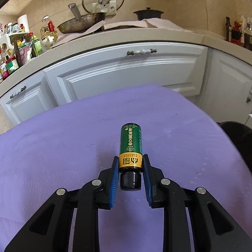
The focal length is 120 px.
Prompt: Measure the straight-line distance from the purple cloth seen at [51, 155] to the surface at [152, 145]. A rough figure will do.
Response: 175 millimeters

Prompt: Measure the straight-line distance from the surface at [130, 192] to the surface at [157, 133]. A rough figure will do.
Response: 101 millimeters

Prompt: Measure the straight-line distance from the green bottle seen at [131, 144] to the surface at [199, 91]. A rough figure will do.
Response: 708 millimeters

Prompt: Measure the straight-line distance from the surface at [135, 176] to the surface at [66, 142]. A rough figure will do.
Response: 153 millimeters

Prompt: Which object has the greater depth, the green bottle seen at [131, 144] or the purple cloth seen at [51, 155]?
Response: the purple cloth

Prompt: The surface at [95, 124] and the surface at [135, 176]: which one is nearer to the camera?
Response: the surface at [135, 176]

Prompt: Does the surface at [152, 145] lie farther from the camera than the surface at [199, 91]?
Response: no

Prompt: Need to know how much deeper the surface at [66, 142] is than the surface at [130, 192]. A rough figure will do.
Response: 71 millimeters

